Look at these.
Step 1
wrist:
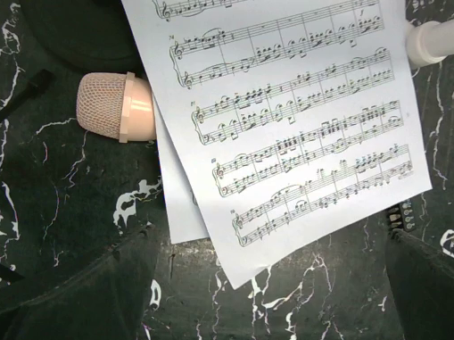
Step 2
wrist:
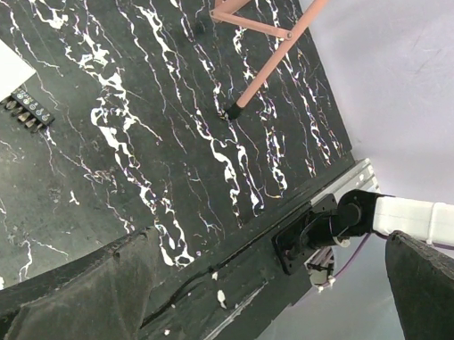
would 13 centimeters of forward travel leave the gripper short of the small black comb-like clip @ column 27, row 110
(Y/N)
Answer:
Y.
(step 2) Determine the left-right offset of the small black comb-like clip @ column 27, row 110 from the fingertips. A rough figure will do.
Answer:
That's 24 centimeters to the left.
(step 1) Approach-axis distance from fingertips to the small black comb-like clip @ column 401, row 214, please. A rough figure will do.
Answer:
Approx. 14 centimeters.
